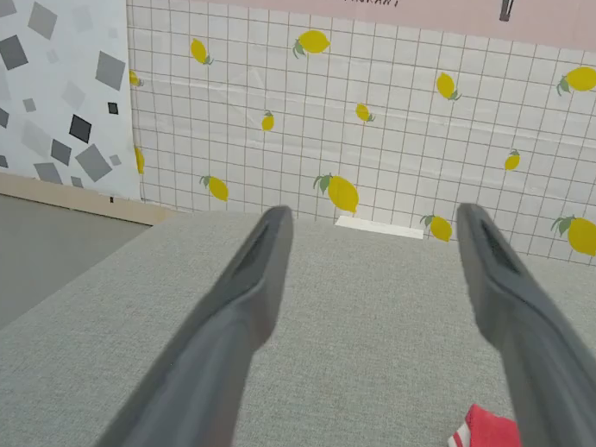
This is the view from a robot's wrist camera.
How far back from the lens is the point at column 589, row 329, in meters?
About 0.357 m.
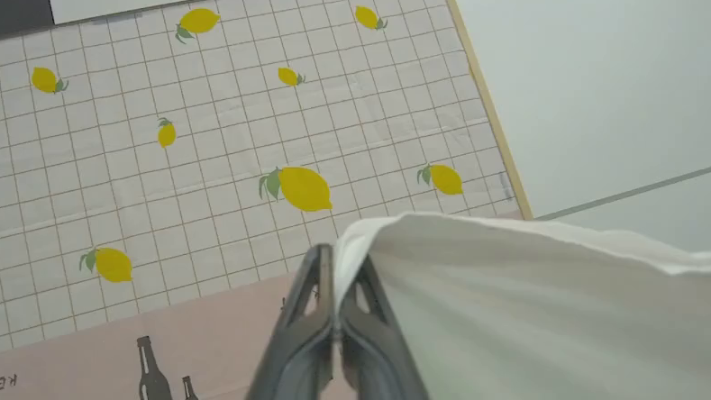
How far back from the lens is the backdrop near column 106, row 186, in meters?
About 0.749 m.
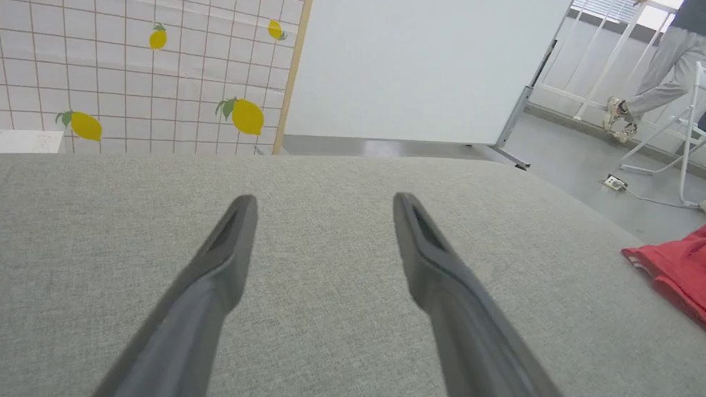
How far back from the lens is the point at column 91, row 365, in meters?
About 0.130 m.
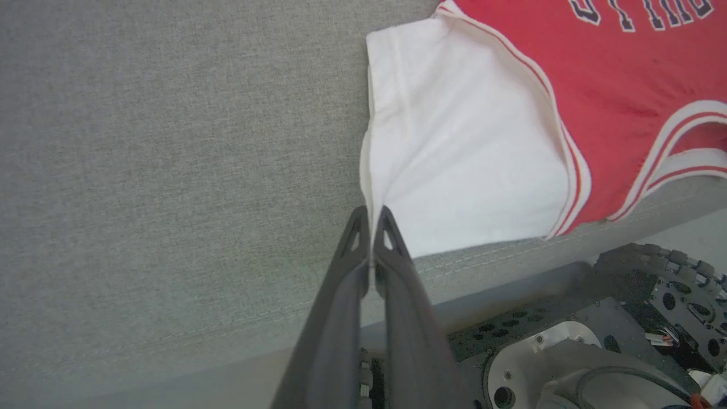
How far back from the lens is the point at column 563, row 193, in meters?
About 0.165 m.
